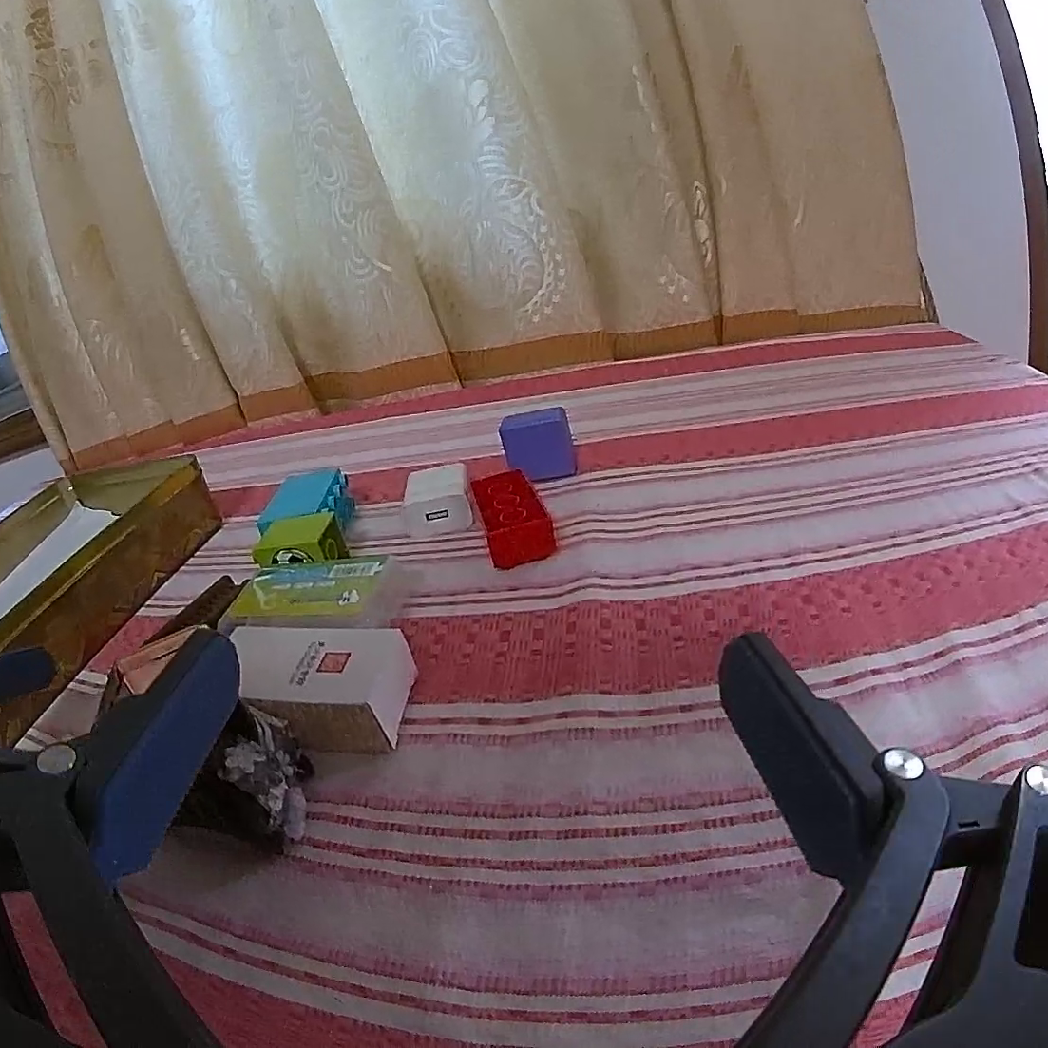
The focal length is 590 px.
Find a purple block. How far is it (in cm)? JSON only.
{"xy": [536, 441], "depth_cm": 34.4}
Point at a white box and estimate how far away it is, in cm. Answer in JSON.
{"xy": [340, 685], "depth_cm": 18.6}
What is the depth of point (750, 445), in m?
0.34
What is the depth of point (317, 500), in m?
0.33
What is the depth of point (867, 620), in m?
0.18
